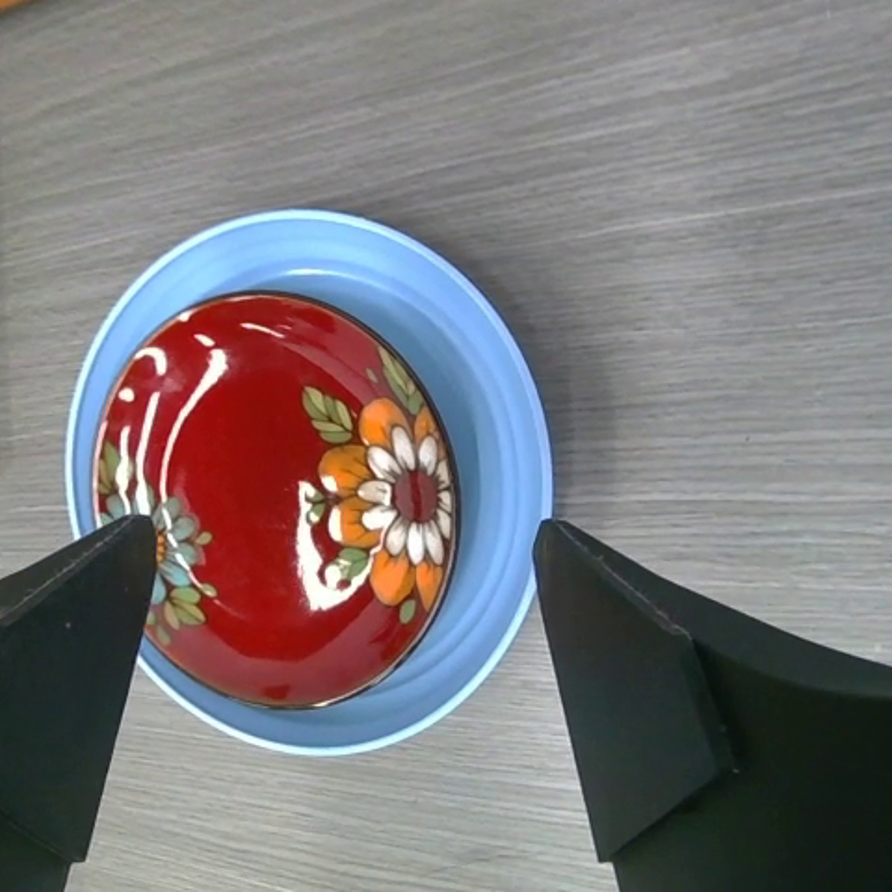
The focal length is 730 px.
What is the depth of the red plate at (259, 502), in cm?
26.9
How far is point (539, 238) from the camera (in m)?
0.247
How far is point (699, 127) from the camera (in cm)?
22.5
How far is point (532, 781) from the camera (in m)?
0.264
